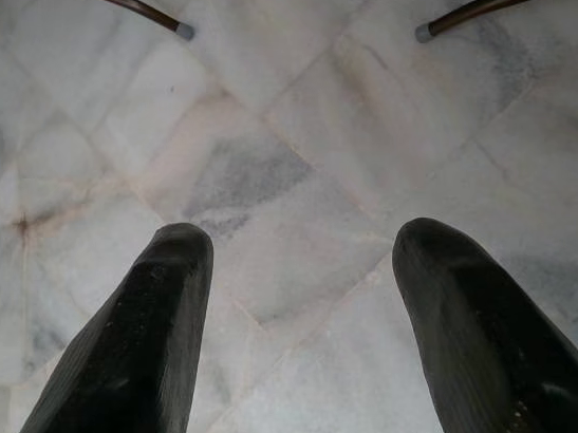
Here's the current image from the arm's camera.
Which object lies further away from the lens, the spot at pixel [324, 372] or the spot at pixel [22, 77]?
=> The spot at pixel [22, 77].
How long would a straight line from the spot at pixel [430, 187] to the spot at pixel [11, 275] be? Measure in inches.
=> Around 31.4 inches.
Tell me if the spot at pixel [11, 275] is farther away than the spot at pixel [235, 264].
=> Yes.
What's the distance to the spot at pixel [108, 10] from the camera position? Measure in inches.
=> Around 34.0 inches.
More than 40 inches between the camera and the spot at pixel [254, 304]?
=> No.
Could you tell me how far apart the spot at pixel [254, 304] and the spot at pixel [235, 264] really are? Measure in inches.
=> Around 2.9 inches.
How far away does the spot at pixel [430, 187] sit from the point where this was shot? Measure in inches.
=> Around 26.1 inches.
